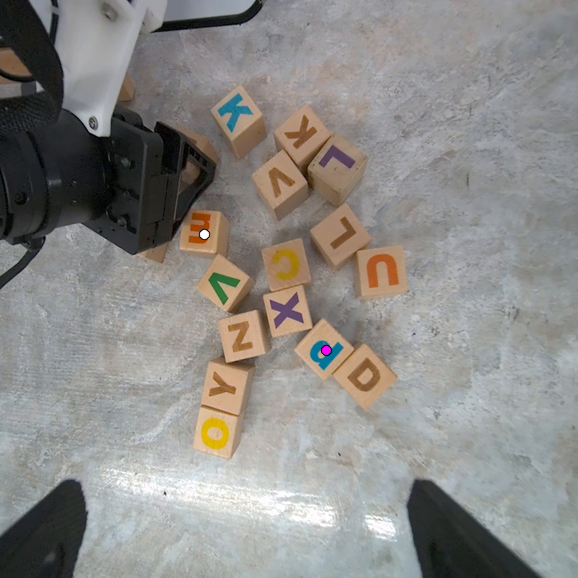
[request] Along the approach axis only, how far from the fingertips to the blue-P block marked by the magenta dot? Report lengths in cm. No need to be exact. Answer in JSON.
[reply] {"estimate_cm": 13}
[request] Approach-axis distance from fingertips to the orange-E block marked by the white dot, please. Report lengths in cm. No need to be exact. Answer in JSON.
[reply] {"estimate_cm": 18}
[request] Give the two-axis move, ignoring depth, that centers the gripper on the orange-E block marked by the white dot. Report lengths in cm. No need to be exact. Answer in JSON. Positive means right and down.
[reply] {"right_cm": -4, "down_cm": -2}
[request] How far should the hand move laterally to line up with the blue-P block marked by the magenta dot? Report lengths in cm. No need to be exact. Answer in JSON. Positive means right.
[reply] {"right_cm": 5}
